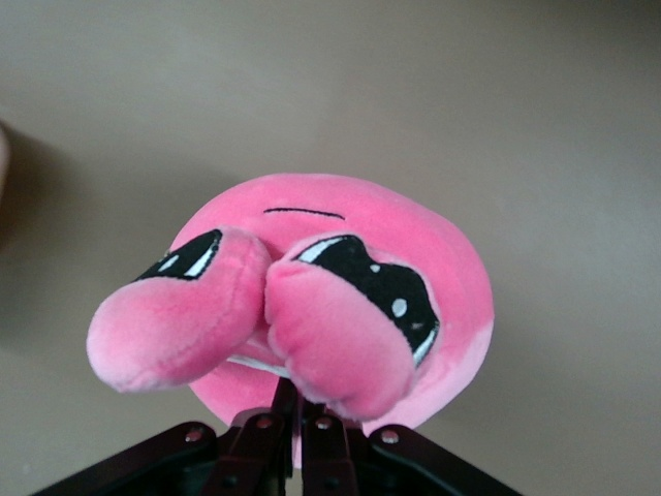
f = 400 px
Is the gap between the camera and the toy at pixel <331, 300> smaller than 6 centimeters? (Y/N) N
Depth-wise, which is further back, the spot at pixel <268, 274> or the spot at pixel <23, 427>? Answer in a sentence. Measured from the camera, the farther of the spot at pixel <268, 274> and the spot at pixel <23, 427> is the spot at pixel <23, 427>.
How far does the camera sit from the spot at pixel <533, 258>? Answer in a sentence. In this image, the depth of the spot at pixel <533, 258> is roughly 43.9 centimeters.
Please tell me the depth of the spot at pixel <83, 103> as seen from the camera. Answer in a sentence. From the lens, the spot at pixel <83, 103> is about 43.1 centimeters away.
Is the spot at pixel <432, 408> further away from the camera than the spot at pixel <535, 443>? (Y/N) N
distance from camera to the spot at pixel <127, 142>? Answer in a sentence. The spot at pixel <127, 142> lies at roughly 43.5 centimeters from the camera.
Can you estimate how far the spot at pixel <83, 103> is from the toy at pixel <331, 300>? Answer in a sentence. The actual distance between the toy at pixel <331, 300> and the spot at pixel <83, 103> is close to 43.6 centimeters.
What is the true 3D distance from the spot at pixel <23, 427> to the spot at pixel <127, 142>? Answer in a sentence. Measured point to point, the spot at pixel <23, 427> and the spot at pixel <127, 142> are 37.6 centimeters apart.
